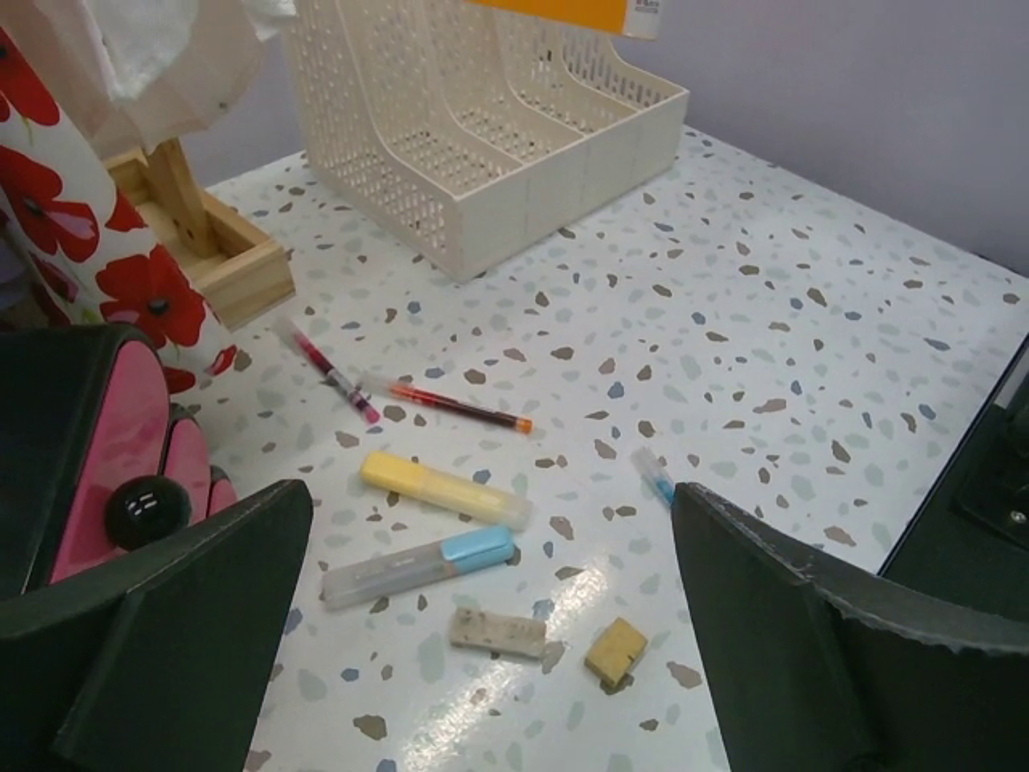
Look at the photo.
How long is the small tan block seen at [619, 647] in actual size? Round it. It's about 3cm long.
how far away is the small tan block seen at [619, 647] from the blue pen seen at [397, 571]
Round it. Around 14cm.
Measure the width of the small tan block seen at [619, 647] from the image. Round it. 2cm wide.
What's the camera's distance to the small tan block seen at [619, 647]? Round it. Roughly 36cm from the viewpoint.
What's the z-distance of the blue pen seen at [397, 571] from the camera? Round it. 38cm.
